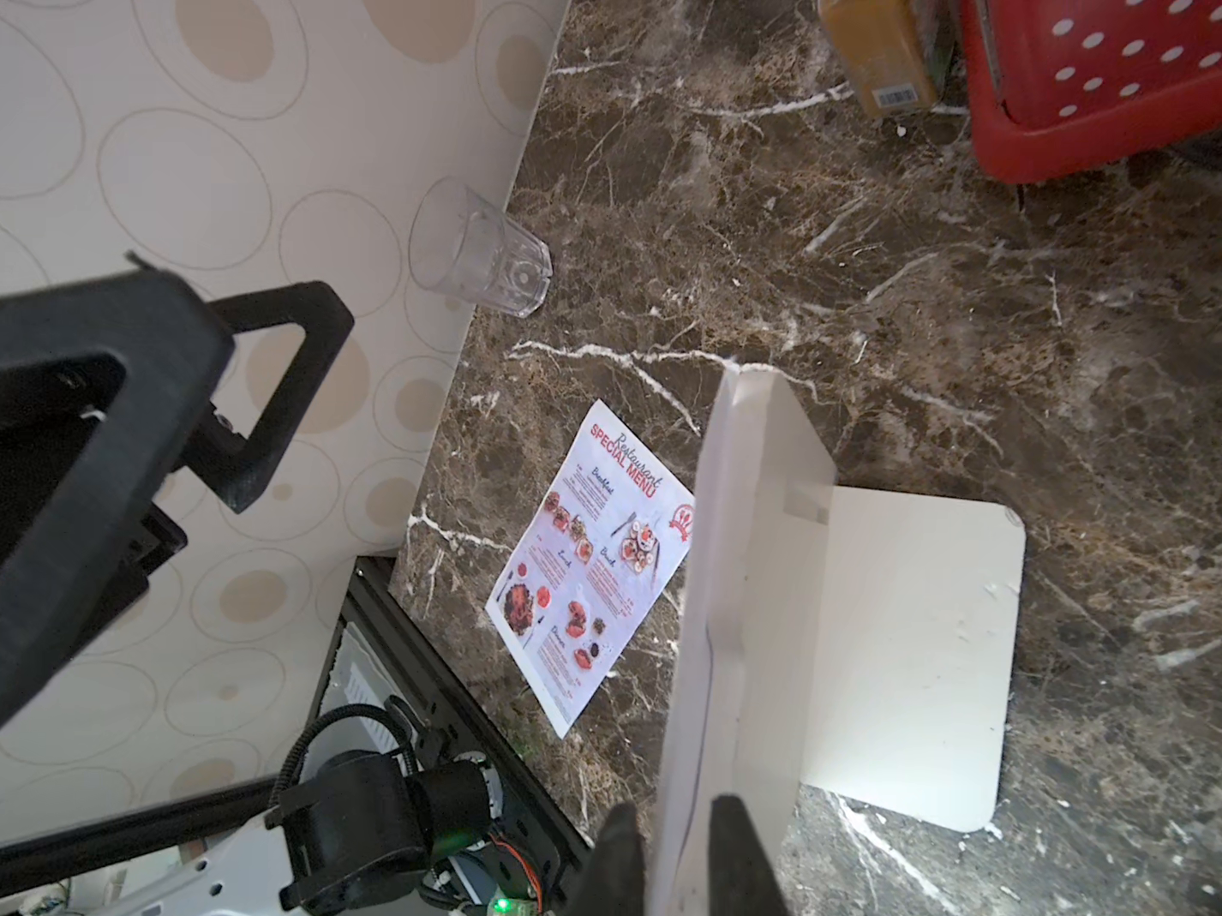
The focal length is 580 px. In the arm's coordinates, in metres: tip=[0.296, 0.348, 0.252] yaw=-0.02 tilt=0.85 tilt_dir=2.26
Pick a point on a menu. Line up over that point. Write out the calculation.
Menu: pixel (600, 553)
Going straight down, the gripper lands at: (963, 676)
Error right in the picture ≈ -0.249 m
Error up in the picture ≈ 0.063 m
Picture right, in the arm's axes = (cos(yaw), sin(yaw)) = (cos(-0.02), sin(-0.02)) = (1.000, -0.020)
Picture up, in the arm's axes = (-sin(yaw), cos(yaw)) = (0.020, 1.000)
Move = error right · picture right + error up · picture up = -0.249 · (1.000, -0.020) + 0.063 · (0.020, 1.000) = (-0.248, 0.068) m
Target = tip + move = (0.296, 0.348) + (-0.248, 0.068) = (0.048, 0.416) m
Distance to move = √((-0.248)² + 0.068²) = 0.257 m
Lined up before the move (within 0.02 m)? 0.257 ≥ 0.02, so no
